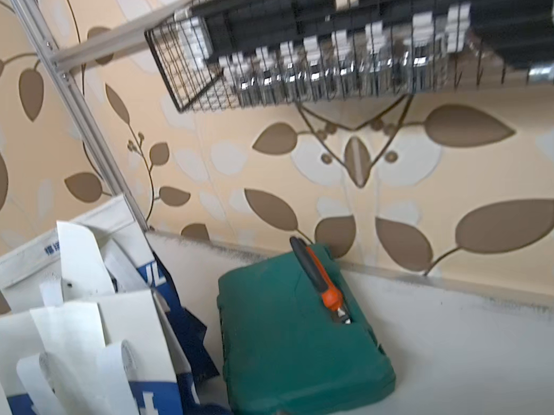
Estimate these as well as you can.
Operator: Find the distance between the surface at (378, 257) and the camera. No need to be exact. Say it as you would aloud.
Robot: Sixty-two centimetres
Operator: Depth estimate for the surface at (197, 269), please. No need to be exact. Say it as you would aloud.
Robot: Seventy-two centimetres
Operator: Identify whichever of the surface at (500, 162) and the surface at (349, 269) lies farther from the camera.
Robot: The surface at (349, 269)
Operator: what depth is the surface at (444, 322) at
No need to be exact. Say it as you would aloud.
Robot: Fifty-one centimetres
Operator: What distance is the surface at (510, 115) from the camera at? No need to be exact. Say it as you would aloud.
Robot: Forty-five centimetres
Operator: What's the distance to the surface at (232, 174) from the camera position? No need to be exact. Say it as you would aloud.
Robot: Sixty-six centimetres
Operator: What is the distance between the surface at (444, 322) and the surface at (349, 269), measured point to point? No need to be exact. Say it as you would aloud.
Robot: Sixteen centimetres
